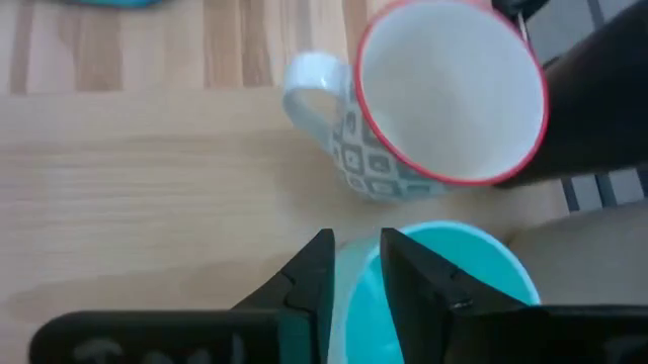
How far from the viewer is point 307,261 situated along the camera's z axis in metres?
0.08

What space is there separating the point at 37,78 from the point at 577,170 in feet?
1.58

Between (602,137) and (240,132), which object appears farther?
(240,132)

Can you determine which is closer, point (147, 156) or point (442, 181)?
point (442, 181)

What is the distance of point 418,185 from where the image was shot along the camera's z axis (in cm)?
13.5

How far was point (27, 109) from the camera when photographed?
202mm

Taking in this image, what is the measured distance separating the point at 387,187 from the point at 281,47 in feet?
1.02

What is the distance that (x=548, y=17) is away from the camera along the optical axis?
1.609ft

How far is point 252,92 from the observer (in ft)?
0.75

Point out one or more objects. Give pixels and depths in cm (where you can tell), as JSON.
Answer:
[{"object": "white mug", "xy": [435, 111]}, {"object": "turquoise mug", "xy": [476, 255], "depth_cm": 14.5}]

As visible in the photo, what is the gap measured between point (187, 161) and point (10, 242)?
10.5cm

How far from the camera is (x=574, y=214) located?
191 mm

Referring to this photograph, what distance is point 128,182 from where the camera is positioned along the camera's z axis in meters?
0.20

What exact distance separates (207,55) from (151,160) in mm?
221

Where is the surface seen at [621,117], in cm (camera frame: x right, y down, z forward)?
(12.8, -2.9, 14.2)

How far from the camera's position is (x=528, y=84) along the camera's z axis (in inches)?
5.57

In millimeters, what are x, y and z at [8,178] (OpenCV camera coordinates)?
(-186, -3, 192)

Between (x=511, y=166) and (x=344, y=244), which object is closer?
(x=511, y=166)
